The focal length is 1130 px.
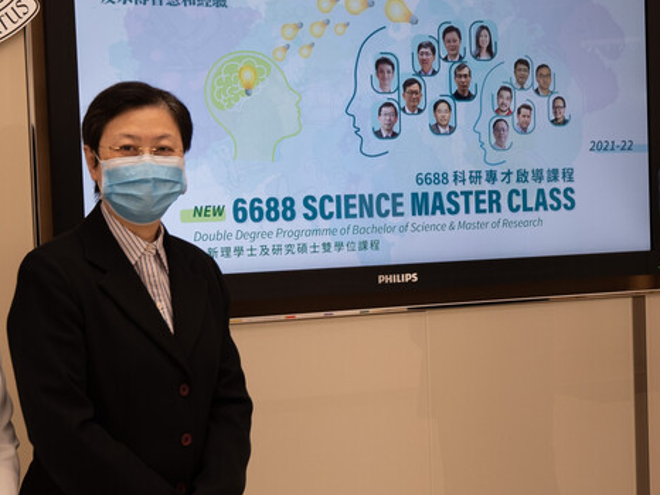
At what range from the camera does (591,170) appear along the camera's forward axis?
2969 mm

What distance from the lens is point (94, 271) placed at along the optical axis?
193 centimetres

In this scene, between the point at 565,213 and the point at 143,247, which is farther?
the point at 565,213

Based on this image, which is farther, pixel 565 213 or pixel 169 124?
pixel 565 213

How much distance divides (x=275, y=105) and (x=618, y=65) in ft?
3.17

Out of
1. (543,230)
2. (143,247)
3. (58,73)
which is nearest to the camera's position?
(143,247)

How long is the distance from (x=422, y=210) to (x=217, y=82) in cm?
60

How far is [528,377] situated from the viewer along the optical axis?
2.94 meters

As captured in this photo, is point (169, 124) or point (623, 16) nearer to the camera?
point (169, 124)

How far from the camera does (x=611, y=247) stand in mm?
2996

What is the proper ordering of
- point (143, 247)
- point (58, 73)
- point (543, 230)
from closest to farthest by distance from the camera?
point (143, 247), point (58, 73), point (543, 230)

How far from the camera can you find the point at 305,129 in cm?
270

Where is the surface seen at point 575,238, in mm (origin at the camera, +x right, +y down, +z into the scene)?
(651, -23, 2959)

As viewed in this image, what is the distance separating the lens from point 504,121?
288cm

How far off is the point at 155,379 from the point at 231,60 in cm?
97

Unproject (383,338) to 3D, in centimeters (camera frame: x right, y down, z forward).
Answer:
(13, 23, 280)

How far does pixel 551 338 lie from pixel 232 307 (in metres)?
0.88

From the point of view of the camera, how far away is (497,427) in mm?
2913

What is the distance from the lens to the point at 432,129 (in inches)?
111

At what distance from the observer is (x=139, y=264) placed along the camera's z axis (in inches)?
79.4

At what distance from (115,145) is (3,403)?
0.49 m

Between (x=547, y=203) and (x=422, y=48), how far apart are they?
522mm

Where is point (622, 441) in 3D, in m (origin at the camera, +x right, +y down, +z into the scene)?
(0.80, 0.53, 3.03)
